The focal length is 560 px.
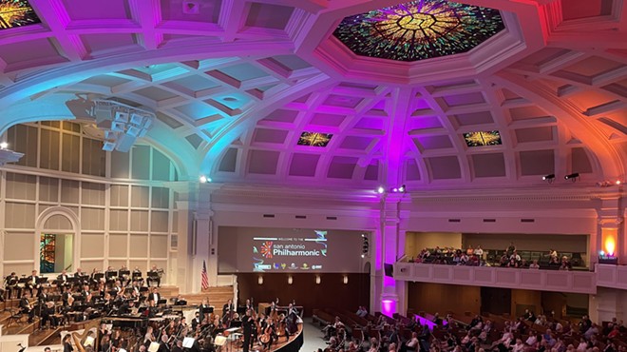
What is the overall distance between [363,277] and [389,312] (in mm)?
3220

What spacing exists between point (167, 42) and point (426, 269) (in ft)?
55.2

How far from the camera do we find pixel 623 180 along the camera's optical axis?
21.5 metres

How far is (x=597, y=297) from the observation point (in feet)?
72.7

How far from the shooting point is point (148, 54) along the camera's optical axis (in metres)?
13.3

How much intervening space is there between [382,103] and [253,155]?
6.40 metres

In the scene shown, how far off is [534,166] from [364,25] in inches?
499

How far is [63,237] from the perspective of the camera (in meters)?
22.5

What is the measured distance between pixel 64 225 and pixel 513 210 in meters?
18.7

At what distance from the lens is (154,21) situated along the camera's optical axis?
1171 cm

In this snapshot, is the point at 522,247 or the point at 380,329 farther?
the point at 522,247

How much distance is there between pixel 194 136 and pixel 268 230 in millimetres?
7062

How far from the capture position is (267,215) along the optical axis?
26.2 meters

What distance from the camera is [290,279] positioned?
93.3 ft

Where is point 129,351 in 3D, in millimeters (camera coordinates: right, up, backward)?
(-4980, -4748, -15219)

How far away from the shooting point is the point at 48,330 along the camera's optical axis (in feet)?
52.5

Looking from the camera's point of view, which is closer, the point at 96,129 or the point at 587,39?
the point at 587,39

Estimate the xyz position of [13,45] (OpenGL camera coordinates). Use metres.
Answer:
(-6.11, 2.66, -11.45)

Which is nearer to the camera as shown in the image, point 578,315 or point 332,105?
point 332,105

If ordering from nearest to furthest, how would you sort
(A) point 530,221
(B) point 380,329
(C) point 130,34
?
(C) point 130,34 < (B) point 380,329 < (A) point 530,221

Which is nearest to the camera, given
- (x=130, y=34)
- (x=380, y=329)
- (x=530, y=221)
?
(x=130, y=34)

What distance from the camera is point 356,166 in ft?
88.9

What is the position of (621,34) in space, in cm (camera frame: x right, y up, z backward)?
(693, 317, -1262)
